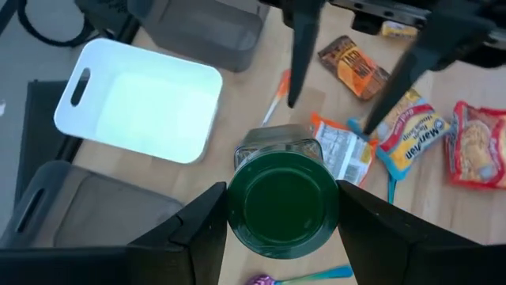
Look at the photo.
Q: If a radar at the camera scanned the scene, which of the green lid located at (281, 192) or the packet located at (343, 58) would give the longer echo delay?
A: The packet.
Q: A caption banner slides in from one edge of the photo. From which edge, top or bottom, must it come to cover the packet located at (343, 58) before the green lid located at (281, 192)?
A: Top.
